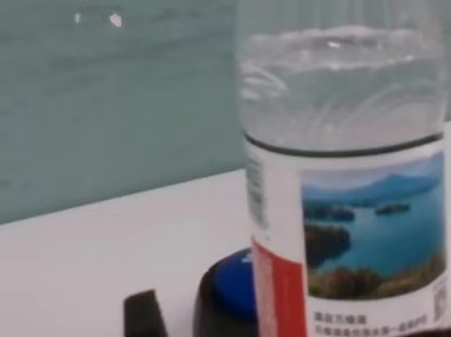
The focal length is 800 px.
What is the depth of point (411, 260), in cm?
23.6
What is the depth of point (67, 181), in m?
0.546
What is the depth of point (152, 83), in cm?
55.0
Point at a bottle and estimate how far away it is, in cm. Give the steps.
Location: (342, 45)
Edges: (240, 85), (445, 77)
Size in the image = √((445 - 240)² + (85 - 77)²) = 205 px
True size ≈ 6.0 cm
Depth = focal length × true size / size in the image = 800 × 6.0 / 205 = 23.4 cm
